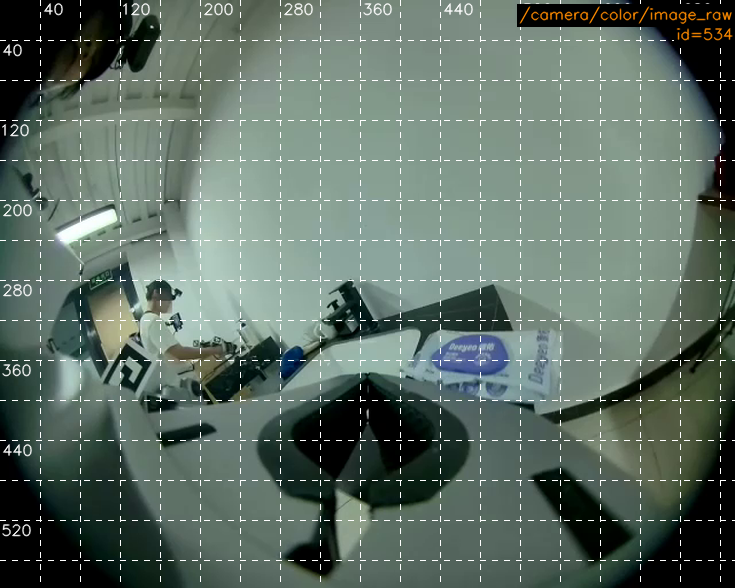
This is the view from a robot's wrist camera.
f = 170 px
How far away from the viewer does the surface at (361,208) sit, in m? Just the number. 0.504
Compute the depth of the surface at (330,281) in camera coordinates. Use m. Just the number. 0.675
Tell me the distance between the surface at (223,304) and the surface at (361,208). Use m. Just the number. 1.678
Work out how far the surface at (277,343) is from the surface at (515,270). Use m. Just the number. 1.345
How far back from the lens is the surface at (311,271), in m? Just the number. 0.696
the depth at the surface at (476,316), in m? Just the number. 0.362
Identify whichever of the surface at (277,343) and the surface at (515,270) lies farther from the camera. surface at (277,343)
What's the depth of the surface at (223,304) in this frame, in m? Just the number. 1.386
